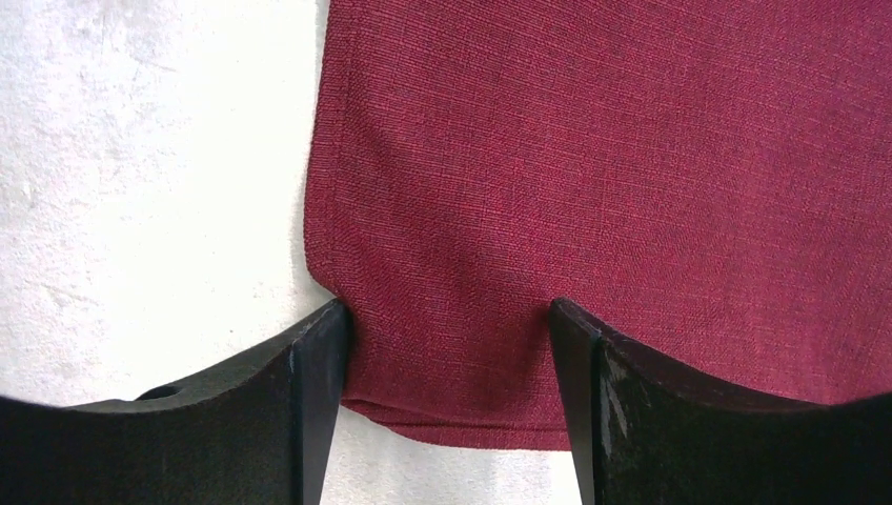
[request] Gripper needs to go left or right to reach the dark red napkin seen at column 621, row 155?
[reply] right
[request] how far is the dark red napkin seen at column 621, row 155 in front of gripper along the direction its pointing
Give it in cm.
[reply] 5.1 centimeters
